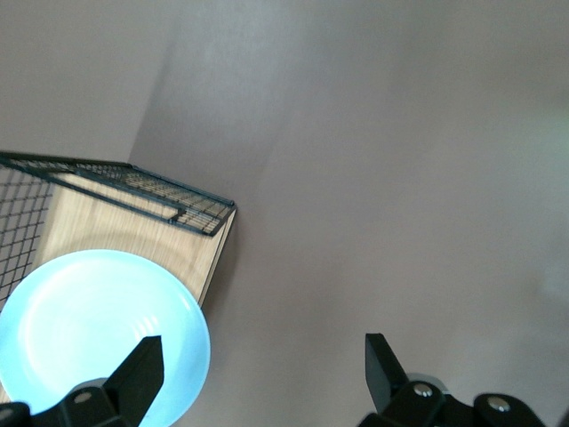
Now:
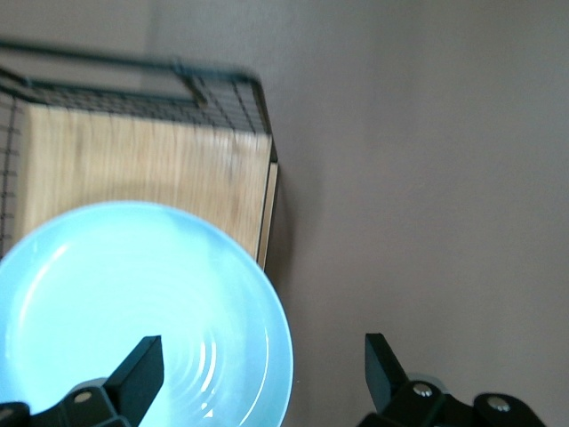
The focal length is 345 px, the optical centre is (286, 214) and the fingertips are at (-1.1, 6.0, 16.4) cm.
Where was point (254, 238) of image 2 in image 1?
[201, 285]
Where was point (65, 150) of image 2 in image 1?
[85, 201]
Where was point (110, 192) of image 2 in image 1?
[110, 236]
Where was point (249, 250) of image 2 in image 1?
[195, 292]
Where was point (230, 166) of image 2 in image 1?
[195, 236]
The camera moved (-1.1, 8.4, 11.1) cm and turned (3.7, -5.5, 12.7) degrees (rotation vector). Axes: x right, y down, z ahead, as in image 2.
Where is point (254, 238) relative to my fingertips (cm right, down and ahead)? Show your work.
In image 1: (201, 285)
Lens distortion: small
Corrected for the turn = (201, 285) rotated by (-3.7, 5.5, -12.7) degrees = (254, 320)
Shift in y = 320 - 238 = 82 px
Pixels from centre = 320 - 214 = 106 px
Depth = (focal length × move down - pixels from centre × move ahead) / shift = (345 × 8.4 - 106 × 11.1) / 82 = (2898 - 1176.6) / 82 = 1721.4 / 82 = 21.0 cm
Right of the camera = (x - centre x) × depth / focal length = (254 - 286) × 21.0 / 345 = -1.9 cm
Down from the camera = (y - centre y) × depth / focal length = (238 - 214) × 21.0 / 345 = 1.5 cm
Offset = (right, down, depth) - fingertips = (-1.9, 1.5, 21.0) - (-1.1, 6.0, 16.4) = (-0.8, -4.5, 4.6) cm
Would the fingertips close on that exact spot? no
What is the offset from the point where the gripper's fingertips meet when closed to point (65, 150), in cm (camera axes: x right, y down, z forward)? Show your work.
In image 1: (85, 201)
Lens distortion: small
Corrected for the turn = (85, 201) rotated by (-3.7, 5.5, -12.7) degrees = (131, 262)
Shift in y = 262 - 150 = 112 px
Pixels from centre = 262 - 214 = 48 px
Depth = (focal length × move down - pixels from centre × move ahead) / shift = (345 × 8.4 - 48 × 11.1) / 112 = (2898 - 532.8) / 112 = 2365.2 / 112 = 21.1 cm
Right of the camera ≈ -13.7 cm
Down from the camera ≈ -4.0 cm
Offset = (right, down, depth) - fingertips = (-13.7, -4.0, 21.1) - (-1.1, 6.0, 16.4) = (-12.6, -10.0, 4.7) cm
Would the fingertips close on that exact spot? no
